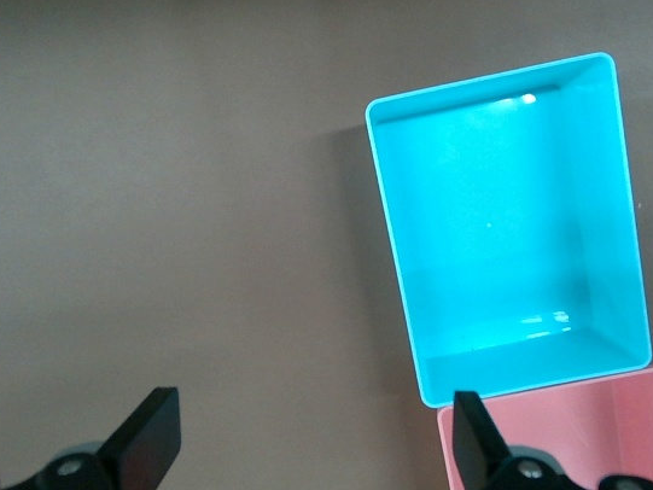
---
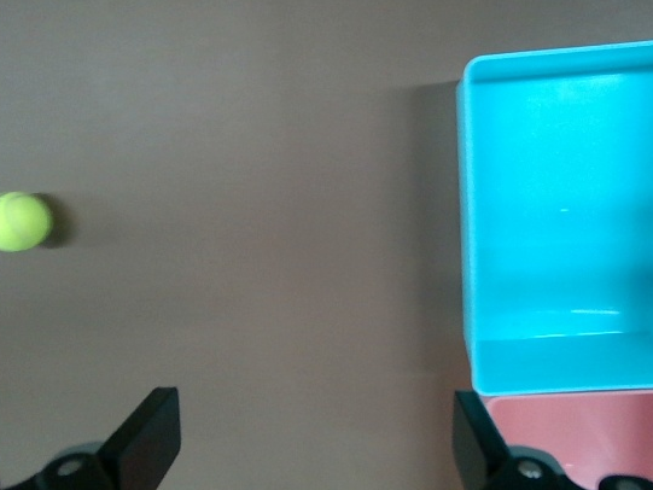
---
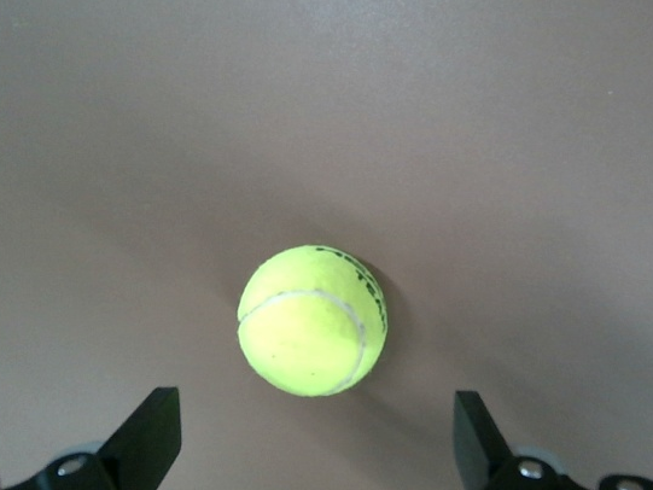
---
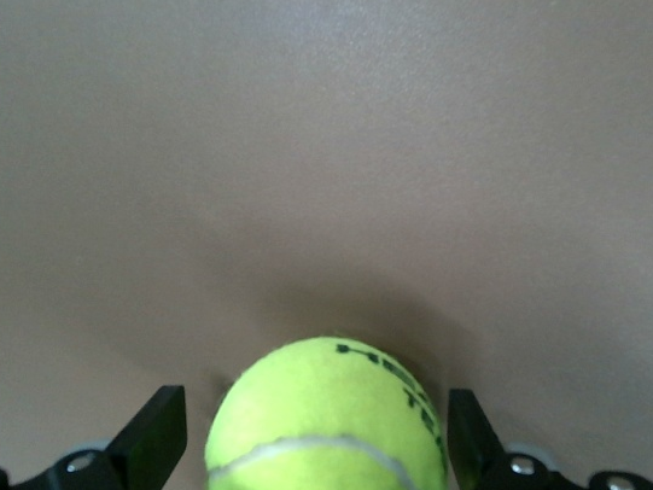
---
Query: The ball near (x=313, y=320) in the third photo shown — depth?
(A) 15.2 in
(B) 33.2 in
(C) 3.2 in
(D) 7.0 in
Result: (D)
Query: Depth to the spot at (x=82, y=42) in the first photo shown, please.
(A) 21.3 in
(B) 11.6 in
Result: (A)
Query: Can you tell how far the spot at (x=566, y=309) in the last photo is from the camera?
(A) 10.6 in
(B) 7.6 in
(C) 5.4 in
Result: (C)
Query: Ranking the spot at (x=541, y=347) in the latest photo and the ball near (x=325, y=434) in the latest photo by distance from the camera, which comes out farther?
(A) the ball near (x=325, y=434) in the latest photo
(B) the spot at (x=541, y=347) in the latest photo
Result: (B)
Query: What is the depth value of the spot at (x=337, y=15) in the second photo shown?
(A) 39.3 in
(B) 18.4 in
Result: (B)
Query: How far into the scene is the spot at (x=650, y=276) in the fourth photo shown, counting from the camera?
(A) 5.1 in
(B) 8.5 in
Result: (A)
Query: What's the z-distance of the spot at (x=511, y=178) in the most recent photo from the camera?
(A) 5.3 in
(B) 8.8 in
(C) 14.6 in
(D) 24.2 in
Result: (A)
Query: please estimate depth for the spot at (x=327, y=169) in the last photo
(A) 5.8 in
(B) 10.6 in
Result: (A)
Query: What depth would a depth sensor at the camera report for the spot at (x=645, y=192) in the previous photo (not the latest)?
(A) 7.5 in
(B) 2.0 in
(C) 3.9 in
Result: (A)
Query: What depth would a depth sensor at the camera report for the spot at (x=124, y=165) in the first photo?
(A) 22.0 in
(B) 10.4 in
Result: (A)
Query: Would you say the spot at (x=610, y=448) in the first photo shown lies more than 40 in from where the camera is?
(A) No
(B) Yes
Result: (A)
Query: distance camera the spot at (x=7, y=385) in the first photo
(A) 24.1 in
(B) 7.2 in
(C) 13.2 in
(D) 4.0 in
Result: (A)
